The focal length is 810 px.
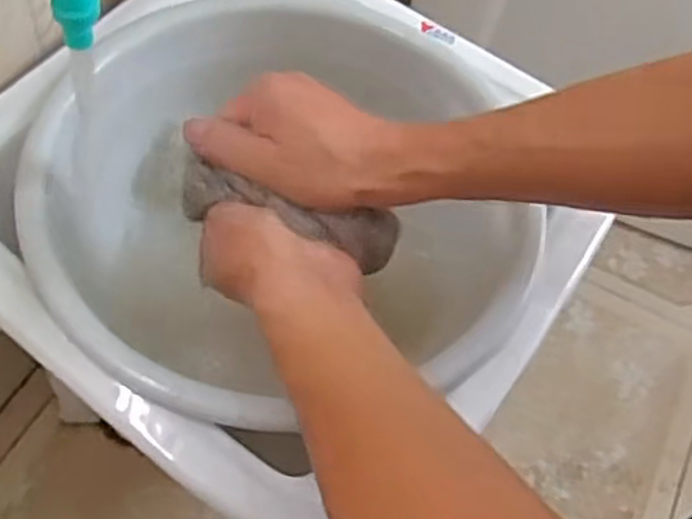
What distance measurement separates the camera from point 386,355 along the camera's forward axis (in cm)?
39.6

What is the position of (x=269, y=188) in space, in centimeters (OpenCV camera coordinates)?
(-4.4, -4.1, 45.7)

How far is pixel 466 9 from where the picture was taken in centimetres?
88.5

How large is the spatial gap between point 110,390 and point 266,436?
9.3 centimetres

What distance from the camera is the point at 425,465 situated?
333mm

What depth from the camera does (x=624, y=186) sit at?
43.7 cm

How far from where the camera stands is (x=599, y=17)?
2.796 feet

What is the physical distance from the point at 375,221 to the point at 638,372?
22.57 inches

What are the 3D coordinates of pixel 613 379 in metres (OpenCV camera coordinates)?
(0.292, 0.130, 0.944)

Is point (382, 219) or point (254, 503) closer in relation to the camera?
point (254, 503)

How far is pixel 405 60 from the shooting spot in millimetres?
638

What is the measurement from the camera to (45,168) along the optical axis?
50.9cm

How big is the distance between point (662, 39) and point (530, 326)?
479 millimetres

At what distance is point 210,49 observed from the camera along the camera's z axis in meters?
0.630

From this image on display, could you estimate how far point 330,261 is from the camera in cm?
44.8

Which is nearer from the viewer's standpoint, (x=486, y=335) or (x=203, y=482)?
(x=203, y=482)

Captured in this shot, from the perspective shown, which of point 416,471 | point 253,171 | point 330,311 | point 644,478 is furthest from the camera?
point 644,478

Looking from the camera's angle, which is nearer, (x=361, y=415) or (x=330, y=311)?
(x=361, y=415)

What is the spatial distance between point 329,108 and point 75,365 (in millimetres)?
208

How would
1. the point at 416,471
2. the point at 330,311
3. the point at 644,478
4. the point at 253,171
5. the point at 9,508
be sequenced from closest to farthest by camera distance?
the point at 416,471 < the point at 330,311 < the point at 253,171 < the point at 9,508 < the point at 644,478

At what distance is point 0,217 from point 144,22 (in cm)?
18.5

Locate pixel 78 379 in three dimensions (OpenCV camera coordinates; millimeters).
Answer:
(-155, 69, 462)

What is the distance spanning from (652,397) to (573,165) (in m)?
0.583
